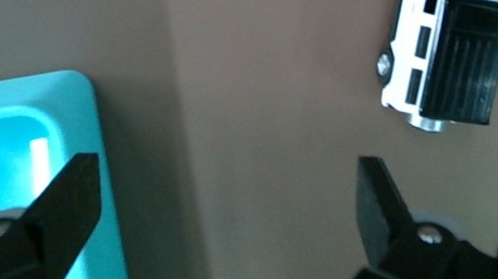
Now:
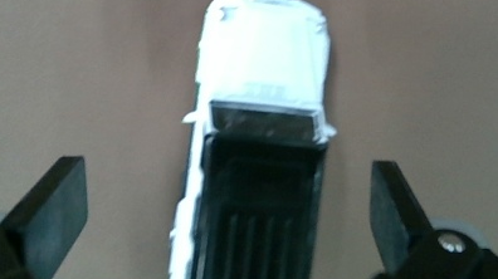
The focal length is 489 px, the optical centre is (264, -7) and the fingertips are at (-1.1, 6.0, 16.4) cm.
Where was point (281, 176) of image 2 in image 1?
[487, 16]
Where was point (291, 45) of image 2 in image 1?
out of view
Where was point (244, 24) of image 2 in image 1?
out of view
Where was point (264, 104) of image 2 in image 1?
out of view
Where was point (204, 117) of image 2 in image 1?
out of view
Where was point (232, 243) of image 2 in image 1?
[455, 52]
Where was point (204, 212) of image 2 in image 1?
[440, 33]
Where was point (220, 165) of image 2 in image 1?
[450, 5]
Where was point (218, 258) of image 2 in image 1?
[446, 60]
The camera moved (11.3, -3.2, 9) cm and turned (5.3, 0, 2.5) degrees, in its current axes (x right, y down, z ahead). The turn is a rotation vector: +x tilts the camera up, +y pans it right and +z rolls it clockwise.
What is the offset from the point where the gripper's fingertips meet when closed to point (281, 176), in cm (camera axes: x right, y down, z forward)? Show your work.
Match in image 1: (487, 16)
Lens distortion: small
With the camera's turn undone = (487, 16) rotated by (-5.3, 0, -2.5) degrees = (491, 52)
Shift in x = 491 - 281 = 210 px
Pixels from centre = 491 - 264 = 227 px
Depth = (focal length * move right - pixels from centre * move ahead) / shift = (489 * 11.3 - 227 * 9) / 210 = (5525.7 - 2043) / 210 = 3482.7 / 210 = 16.6 cm
Right of the camera = (x - centre x) * depth / focal length = (281 - 264) * 16.6 / 489 = 0.6 cm
Down from the camera = (y - centre y) * depth / focal length = (176 - (-7)) * 16.6 / 489 = 6.2 cm
Offset = (right, down, depth) - fingertips = (0.6, 6.2, 16.6) - (-1.1, 6.0, 16.4) = (1.7, 0.2, 0.2) cm
Would closing now pinch that exact spot? yes
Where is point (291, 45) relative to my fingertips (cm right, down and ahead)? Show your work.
Match in image 1: out of view, so can't triangulate
Depth by eye ~ 18.7 cm
Right of the camera = (x - centre x) * depth / focal length = (291 - 264) * 18.7 / 489 = 1.0 cm
Down from the camera = (y - centre y) * depth / focal length = (45 - (-7)) * 18.7 / 489 = 2.0 cm
Offset = (right, down, depth) - fingertips = (1.0, 2.0, 18.7) - (-1.1, 6.0, 16.4) = (2.1, -4.0, 2.3) cm
Would closing now pinch that exact spot? no
